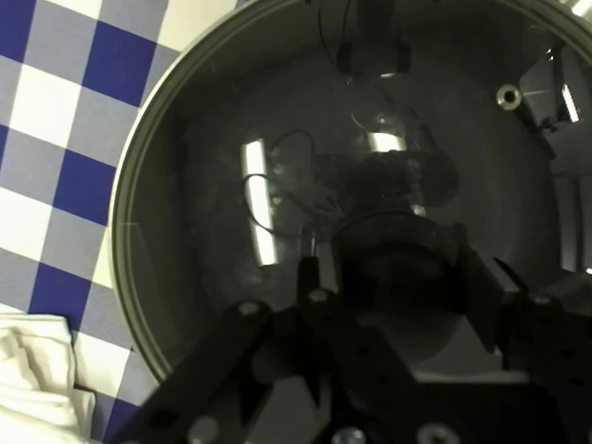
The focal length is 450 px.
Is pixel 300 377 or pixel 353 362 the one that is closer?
pixel 353 362

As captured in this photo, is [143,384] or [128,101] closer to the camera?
[128,101]

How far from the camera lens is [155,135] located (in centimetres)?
20.5

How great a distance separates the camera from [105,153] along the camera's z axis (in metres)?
0.310

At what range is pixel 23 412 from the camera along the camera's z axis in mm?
319

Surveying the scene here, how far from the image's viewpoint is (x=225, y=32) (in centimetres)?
19.1

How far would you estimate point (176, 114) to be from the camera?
0.206 metres

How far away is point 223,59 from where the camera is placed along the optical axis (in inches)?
7.91

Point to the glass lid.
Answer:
(196, 154)

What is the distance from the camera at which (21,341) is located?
336mm

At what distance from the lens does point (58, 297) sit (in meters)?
0.337

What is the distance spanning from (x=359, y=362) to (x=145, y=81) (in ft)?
0.855

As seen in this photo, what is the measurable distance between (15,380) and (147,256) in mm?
184

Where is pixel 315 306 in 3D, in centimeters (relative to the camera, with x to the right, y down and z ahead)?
(0.5, 2.3, 12.1)

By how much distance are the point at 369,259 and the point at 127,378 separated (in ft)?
0.878

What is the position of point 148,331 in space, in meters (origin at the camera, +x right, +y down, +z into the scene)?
(-0.070, 0.052, 0.217)

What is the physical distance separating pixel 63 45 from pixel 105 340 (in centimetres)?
20.5
